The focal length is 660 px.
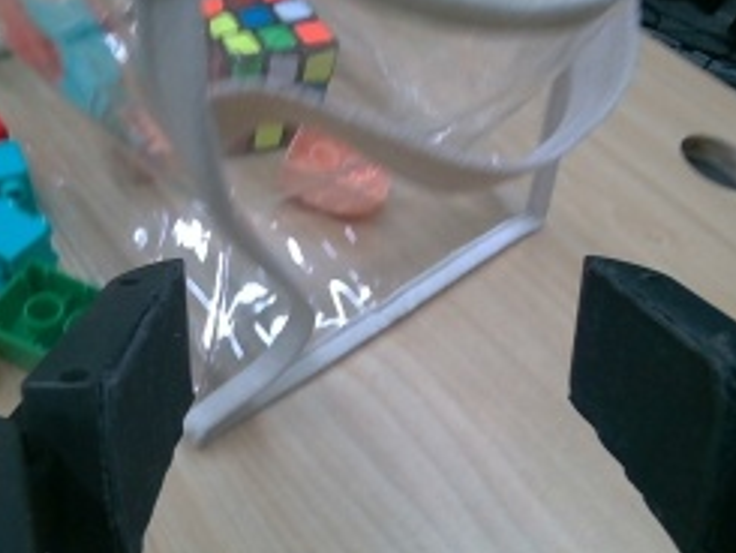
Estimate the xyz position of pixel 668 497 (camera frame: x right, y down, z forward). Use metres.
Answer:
(0.036, 0.026, 0.081)

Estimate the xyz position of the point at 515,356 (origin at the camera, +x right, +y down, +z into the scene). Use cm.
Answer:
(6.1, 3.3, 28.0)

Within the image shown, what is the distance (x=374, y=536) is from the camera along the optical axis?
0.221 m

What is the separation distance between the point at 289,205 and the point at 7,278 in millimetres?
124

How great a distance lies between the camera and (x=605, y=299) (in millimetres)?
94

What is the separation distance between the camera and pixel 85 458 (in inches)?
2.60

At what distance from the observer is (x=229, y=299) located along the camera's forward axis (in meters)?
0.265

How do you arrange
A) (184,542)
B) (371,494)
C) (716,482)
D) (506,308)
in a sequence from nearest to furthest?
(716,482) → (184,542) → (371,494) → (506,308)

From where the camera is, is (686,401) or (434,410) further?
(434,410)

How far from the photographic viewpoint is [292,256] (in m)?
0.285

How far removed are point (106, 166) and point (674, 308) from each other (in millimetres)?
268

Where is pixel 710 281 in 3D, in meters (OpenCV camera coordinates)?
(0.169, 0.002, 0.334)

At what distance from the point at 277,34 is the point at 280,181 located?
6.7cm

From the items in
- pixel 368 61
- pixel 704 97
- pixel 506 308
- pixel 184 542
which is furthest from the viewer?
pixel 704 97

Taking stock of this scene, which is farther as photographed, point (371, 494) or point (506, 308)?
point (506, 308)

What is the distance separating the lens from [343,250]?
0.964 feet

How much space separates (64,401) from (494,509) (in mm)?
200

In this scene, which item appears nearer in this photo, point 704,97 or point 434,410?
point 434,410

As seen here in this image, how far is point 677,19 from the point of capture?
1924mm

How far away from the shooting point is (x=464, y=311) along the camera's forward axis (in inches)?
11.34

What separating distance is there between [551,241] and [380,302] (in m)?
0.105

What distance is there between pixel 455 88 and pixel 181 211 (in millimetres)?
186

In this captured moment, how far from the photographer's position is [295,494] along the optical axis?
224 mm
